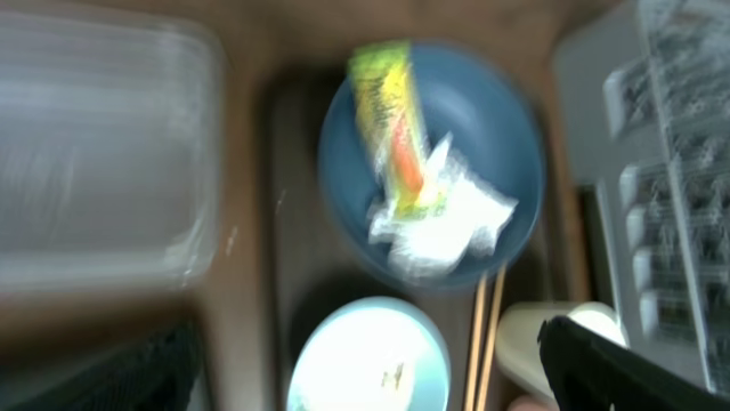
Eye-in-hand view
How far does the hand have to reach forward to get level with the bowl at (472,106)? Tell me briefly. Around 10.8 inches forward.
how much do i slide the jaws over and up or down so they're lined up on the bowl at (472,106)
Answer in a sentence. Translate 3.8 inches right and 0.2 inches up.
